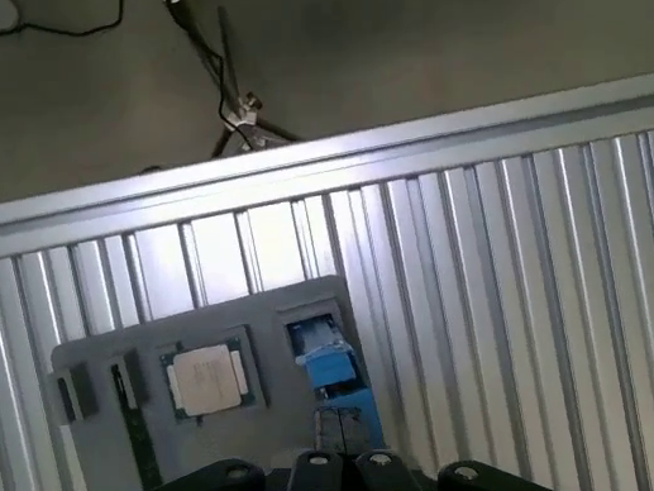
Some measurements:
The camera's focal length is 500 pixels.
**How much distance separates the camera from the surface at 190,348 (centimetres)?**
32.1 cm

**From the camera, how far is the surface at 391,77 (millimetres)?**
1175 mm

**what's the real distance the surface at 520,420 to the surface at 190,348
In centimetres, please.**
23.1 cm

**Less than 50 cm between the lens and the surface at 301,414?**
Yes

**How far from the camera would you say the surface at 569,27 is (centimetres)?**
120.5 cm

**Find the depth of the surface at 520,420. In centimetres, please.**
34.4 cm

